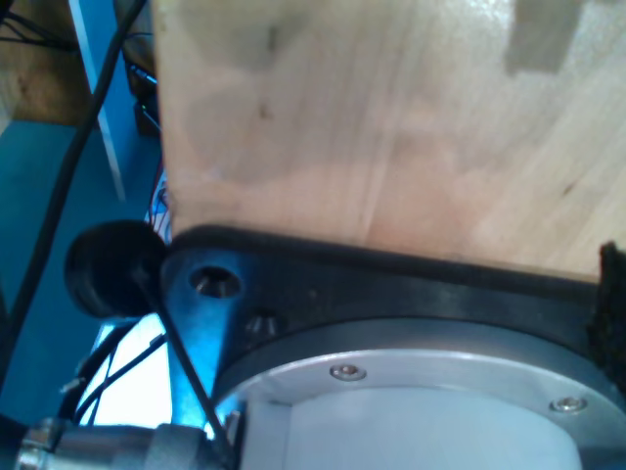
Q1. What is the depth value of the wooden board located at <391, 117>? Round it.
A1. 11 cm

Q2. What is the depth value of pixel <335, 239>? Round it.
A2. 13 cm

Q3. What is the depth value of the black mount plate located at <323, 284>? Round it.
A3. 13 cm

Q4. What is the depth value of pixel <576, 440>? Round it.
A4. 16 cm

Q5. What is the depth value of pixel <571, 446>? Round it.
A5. 15 cm

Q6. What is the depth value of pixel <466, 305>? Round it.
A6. 13 cm

